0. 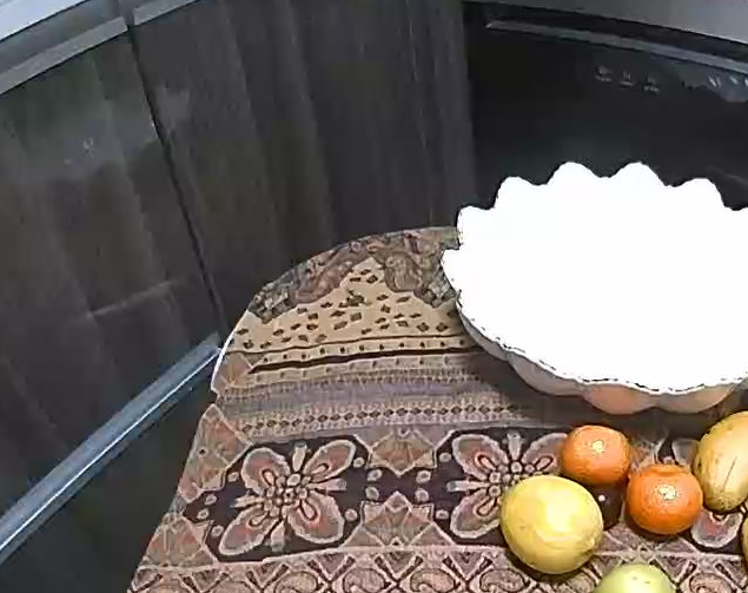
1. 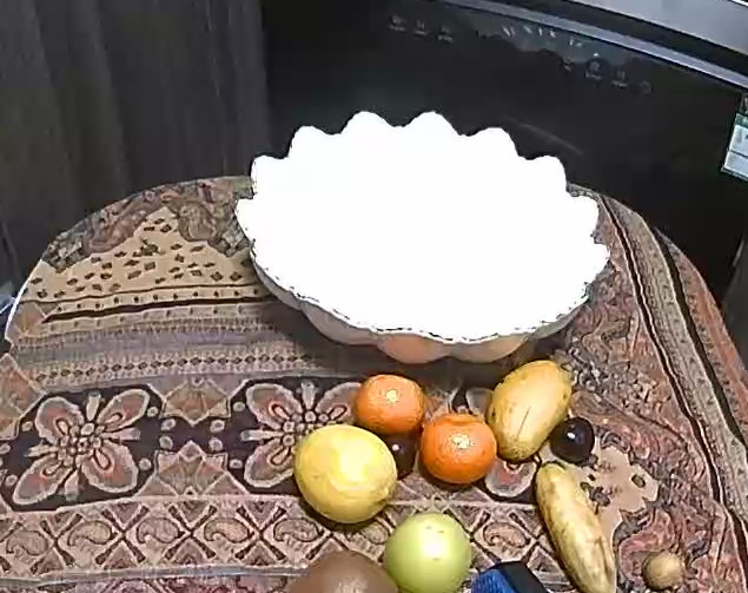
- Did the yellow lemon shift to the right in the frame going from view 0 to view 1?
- No
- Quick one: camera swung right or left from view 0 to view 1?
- Right
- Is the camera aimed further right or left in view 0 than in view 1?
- Left
